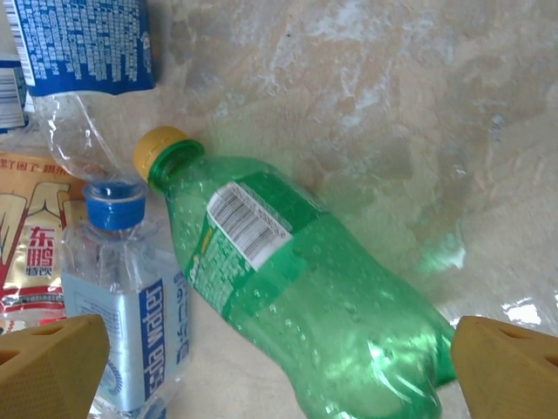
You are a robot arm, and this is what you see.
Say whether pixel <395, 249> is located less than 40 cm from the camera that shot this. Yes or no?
yes
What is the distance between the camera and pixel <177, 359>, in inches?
Close to 8.3 in.
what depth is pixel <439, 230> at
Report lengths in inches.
Roughly 5.6 in.
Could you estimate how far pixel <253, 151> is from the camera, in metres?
Depth: 0.170 m.
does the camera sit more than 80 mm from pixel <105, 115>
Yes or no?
yes
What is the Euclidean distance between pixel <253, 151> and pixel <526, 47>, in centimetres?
It comes to 11.3 cm.
